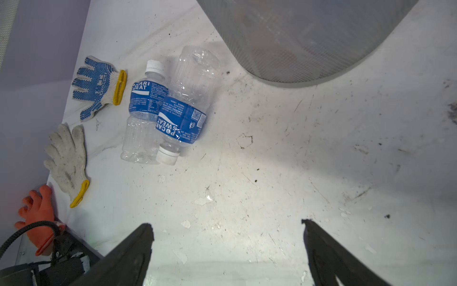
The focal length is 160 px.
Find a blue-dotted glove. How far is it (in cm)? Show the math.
Location: (99, 84)
Edge pixels: (84, 120), (108, 63)
Apparent size = √((108 - 84)² + (120 - 63)²) = 62 px
Actual size ≈ 14.8 cm
Depth = focal length · actual size / apparent size = 160 · 14.8 / 62 = 38.2 cm
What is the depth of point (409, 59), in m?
0.17
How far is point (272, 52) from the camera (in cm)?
15.3
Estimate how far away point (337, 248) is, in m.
0.07
